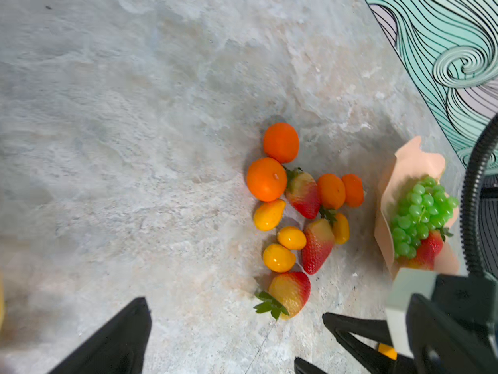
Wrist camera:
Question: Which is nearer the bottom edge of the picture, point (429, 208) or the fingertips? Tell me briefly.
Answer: The fingertips are closer to the bottom edge than point (429, 208).

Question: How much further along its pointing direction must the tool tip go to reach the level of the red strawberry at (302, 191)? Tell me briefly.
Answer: 7.4 inches from the fingertips.

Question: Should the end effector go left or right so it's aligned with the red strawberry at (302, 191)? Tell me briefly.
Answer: Right, judging by the image.

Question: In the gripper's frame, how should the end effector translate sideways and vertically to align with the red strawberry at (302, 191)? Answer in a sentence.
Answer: Shift 1.1 inches to the right and 3.2 inches down.

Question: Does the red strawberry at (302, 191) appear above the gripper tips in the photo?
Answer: Yes.

